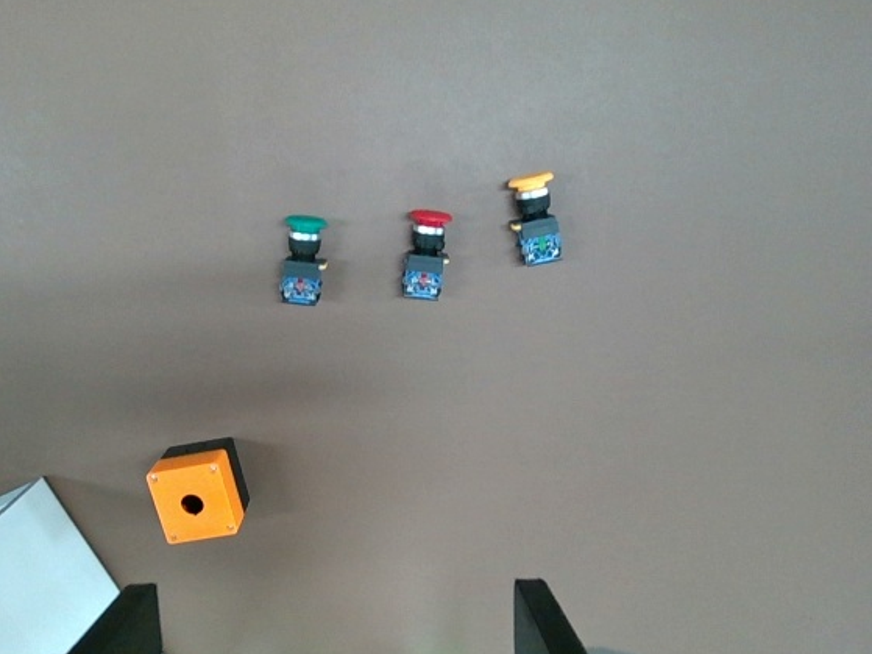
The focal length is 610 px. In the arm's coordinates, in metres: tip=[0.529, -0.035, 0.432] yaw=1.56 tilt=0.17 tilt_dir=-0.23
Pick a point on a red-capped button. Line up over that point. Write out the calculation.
Red-capped button: pixel (426, 217)
Where the gripper would land: (377, 307)
Gap right in the image ~ 0.044 m
Gap up in the image ~ 0.084 m
Image right, in the arm's axes = (cos(yaw), sin(yaw)) = (cos(1.56), sin(1.56)) = (0.011, 1.000)
Image up, in the arm's axes = (-sin(yaw), cos(yaw)) = (-1.000, 0.011)
Move = gap right * image right + gap up * image up = 0.044 * (0.011, 1.000) + 0.084 * (-1.000, 0.011) = (-0.084, 0.045) m
New position = tip + move = (0.529, -0.035) + (-0.084, 0.045) = (0.445, 0.010) m
Distance to move = sqrt((-0.084)**2 + 0.045**2) = 0.095 m
Lined up to begin with (within 0.02 m)? 0.095 >= 0.02, so no
